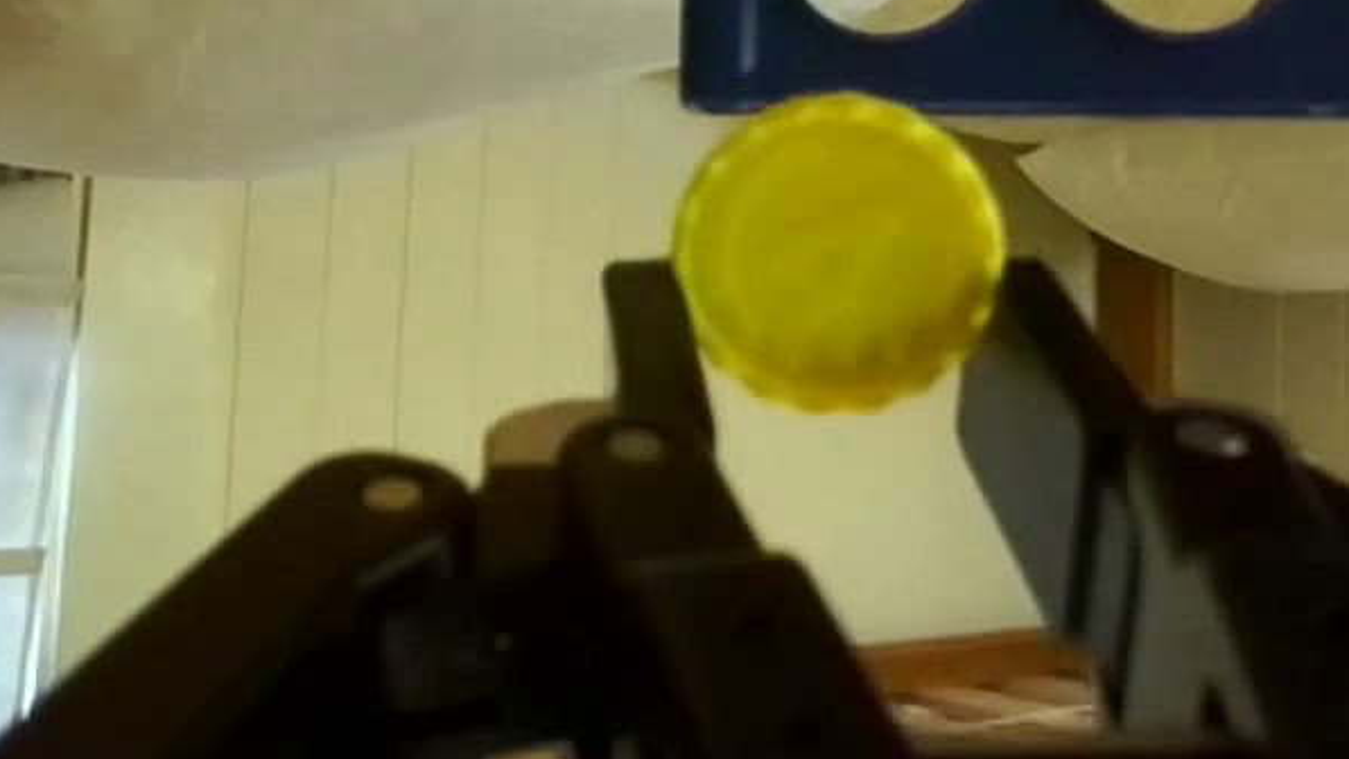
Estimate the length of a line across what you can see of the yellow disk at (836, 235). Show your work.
True size: about 3.1 cm
Opposite edges: (790, 103), (894, 401)
Size in pixels = sqrt((894 - 790)^2 + (401 - 103)^2) = 316 px
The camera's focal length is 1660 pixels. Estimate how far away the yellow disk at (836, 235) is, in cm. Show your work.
Distance from the camera = focal length * true size / size in pixels = 1660 * 3.1 / 316 = 16.3 cm
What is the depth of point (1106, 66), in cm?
19.8
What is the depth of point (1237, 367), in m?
2.010
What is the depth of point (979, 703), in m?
1.694
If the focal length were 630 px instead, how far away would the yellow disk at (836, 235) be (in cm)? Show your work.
Distance from the camera = focal length * true size / size in pixels = 630 * 3.1 / 316 = 6.2 cm
